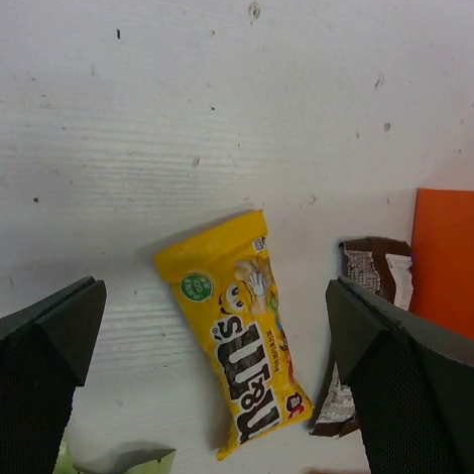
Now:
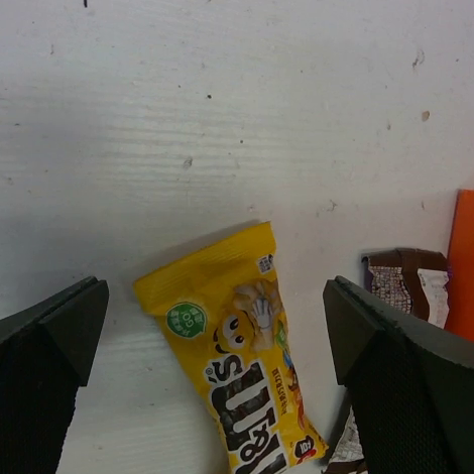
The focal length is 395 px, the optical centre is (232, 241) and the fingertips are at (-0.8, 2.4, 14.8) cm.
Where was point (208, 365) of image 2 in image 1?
[214, 325]
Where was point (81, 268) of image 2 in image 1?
[108, 247]
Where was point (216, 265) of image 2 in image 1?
[219, 244]
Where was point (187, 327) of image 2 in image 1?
[197, 292]
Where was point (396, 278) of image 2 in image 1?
[368, 261]
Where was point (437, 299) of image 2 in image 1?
[402, 278]
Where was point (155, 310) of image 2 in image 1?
[171, 278]
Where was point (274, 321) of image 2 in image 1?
[267, 291]
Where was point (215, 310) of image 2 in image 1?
[219, 279]
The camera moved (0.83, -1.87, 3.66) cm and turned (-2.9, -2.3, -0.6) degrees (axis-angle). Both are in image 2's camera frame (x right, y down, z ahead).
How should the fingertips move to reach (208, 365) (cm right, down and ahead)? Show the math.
In image 1: (214, 325)
Lens distortion: small
Without the rotation = (214, 325) rotated by (2.9, 2.3, 0.6) degrees = (229, 304)
Disparity in y = 304 − 365 = -61 px
Pixels from centre = 304 − 241 = 63 px
Depth = (focal length × move down − pixels from centre × move ahead) ÷ disparity = (395 × (-1.87) − 63 × 3.66) ÷ (-61) = (-738.65 − 230.58) ÷ (-61) = -969.23 ÷ (-61) = 15.9 cm
Right of the camera = (x − centre x) × depth ÷ focal length = (208 − 232) × 15.9 ÷ 395 = -1.0 cm
Down from the camera = (y − centre y) × depth ÷ focal length = (365 − 241) × 15.9 ÷ 395 = 5.0 cm
From the fingertips = (right, down, depth) − fingertips = (-1.0, 5.0, 15.9) − (-0.8, 2.4, 14.8) = (-0.2, 2.6, 1.1) cm
Between the fingers? no
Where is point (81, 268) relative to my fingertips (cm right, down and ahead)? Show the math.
In image 1: (108, 247)
Lens distortion: small
Without the rotation = (108, 247) rotated by (2.9, 2.3, 0.6) degrees = (125, 226)
Disparity in x = 125 − 81 = 44 px
Pixels from centre = 125 − 232 = -107 px
Depth = (focal length × move right − pixels from centre × move ahead) ÷ disparity = (395 × 0.83 − (-107) × 3.66) ÷ 44 = (327.85 − (-391.62)) ÷ 44 = 719.47 ÷ 44 = 16.4 cm
Right of the camera = (x − centre x) × depth ÷ focal length = (81 − 232) × 16.4 ÷ 395 = -6.3 cm
Down from the camera = (y − centre y) × depth ÷ focal length = (268 − 241) × 16.4 ÷ 395 = 1.1 cm
From the fingertips = (right, down, depth) − fingertips = (-6.3, 1.1, 16.4) − (-0.8, 2.4, 14.8) = (-5.5, -1.3, 1.6) cm
Between the fingers? no
